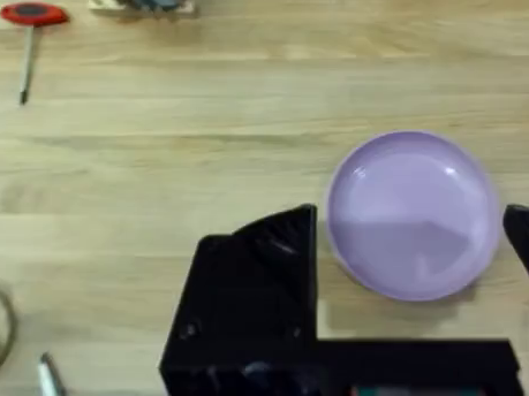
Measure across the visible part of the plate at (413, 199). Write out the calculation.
Physical size: about 17.4 cm
Opposite edges: (413, 131), (413, 299)
Size in pixels = 299 - 131 = 168 px
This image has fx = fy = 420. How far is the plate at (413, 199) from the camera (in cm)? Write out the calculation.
Distance from the camera = focal length * physical size / size in pixels = 420 * 17.4 / 168 = 43.5 cm
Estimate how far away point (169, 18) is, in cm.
51.3
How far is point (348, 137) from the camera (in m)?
0.470
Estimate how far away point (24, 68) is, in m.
0.509
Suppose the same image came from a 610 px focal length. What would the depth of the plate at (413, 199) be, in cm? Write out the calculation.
Distance from the camera = focal length * physical size / size in pixels = 610 * 17.4 / 168 = 63.2 cm
